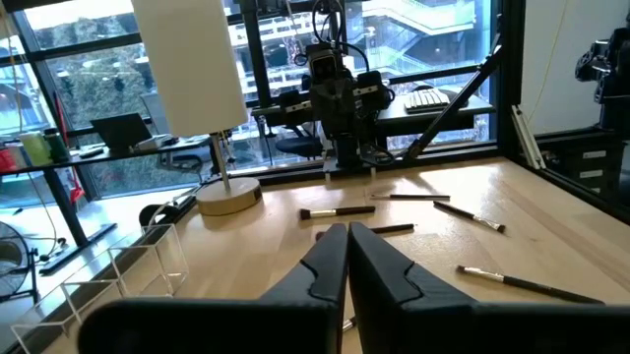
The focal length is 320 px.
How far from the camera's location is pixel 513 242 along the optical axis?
40.9cm

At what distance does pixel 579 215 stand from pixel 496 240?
0.139m

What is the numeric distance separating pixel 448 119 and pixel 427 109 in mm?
309

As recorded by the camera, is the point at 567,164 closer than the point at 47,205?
Yes

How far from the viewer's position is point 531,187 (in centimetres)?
55.3

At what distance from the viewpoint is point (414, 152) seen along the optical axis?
0.733m

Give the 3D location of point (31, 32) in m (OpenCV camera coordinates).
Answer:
(-2.560, -1.316, 2.833)

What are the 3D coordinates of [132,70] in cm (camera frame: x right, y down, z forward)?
(-172.3, -101.7, 293.5)

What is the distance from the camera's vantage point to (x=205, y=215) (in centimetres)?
65.7

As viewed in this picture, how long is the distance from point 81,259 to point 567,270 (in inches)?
110.44

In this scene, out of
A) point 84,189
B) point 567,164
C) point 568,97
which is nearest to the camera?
point 567,164

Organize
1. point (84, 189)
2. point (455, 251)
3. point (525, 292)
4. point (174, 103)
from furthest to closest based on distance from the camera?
point (84, 189)
point (174, 103)
point (455, 251)
point (525, 292)

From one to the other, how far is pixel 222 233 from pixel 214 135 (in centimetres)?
20.9

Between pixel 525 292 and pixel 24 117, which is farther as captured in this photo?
pixel 24 117

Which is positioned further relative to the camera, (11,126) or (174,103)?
(11,126)

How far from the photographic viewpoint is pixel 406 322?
5.7 cm

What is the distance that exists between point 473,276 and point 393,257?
1.100ft

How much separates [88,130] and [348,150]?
338.2cm

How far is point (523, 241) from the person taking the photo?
408mm

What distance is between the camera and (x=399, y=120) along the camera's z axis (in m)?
0.969

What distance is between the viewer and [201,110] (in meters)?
0.577

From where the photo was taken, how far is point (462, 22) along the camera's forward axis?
2.791 m

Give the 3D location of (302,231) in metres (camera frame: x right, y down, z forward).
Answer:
(-0.025, 0.085, 0.525)
